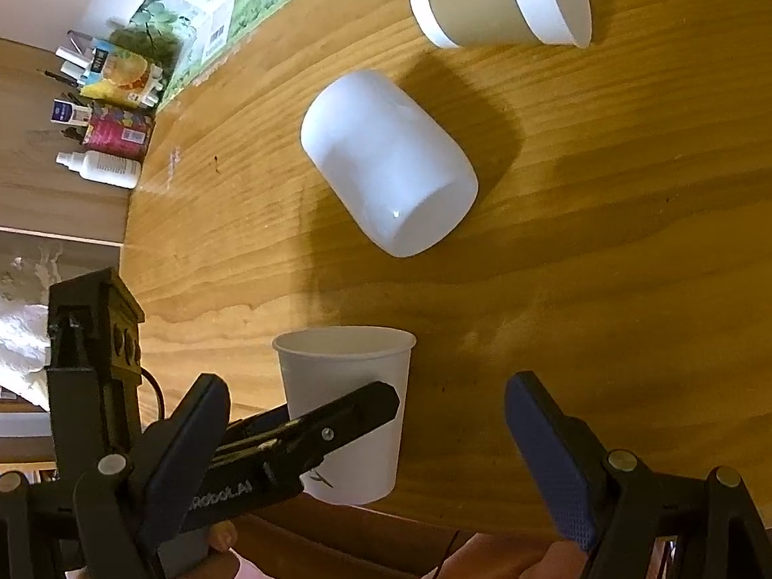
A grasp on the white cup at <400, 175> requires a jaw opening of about 6 cm.
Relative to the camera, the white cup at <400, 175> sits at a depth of 18 cm.
